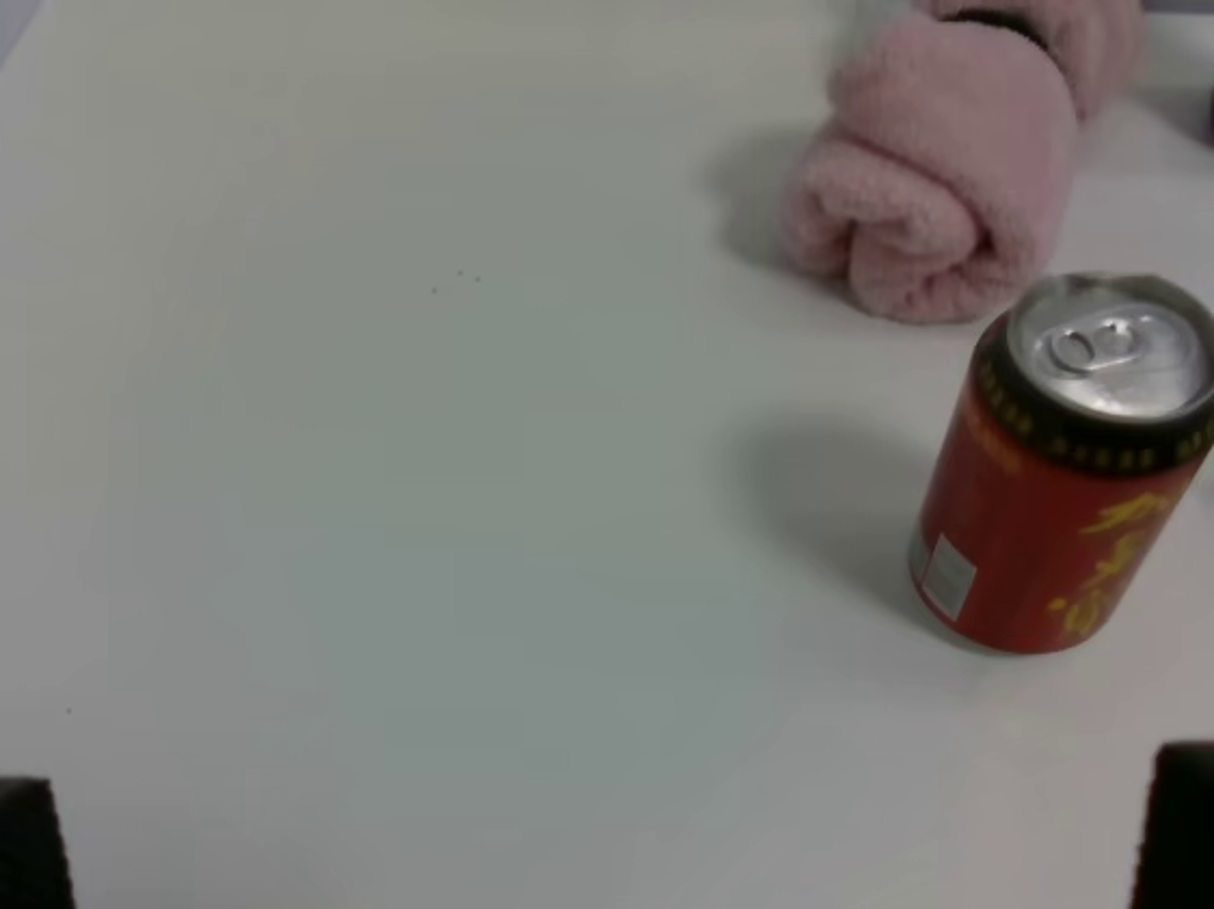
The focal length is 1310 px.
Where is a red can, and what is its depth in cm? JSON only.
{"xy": [1055, 497], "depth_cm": 35.4}
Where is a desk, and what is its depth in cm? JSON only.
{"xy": [374, 543], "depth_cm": 45.1}
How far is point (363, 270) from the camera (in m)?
0.54
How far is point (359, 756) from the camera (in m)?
0.40
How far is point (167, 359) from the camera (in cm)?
50.7
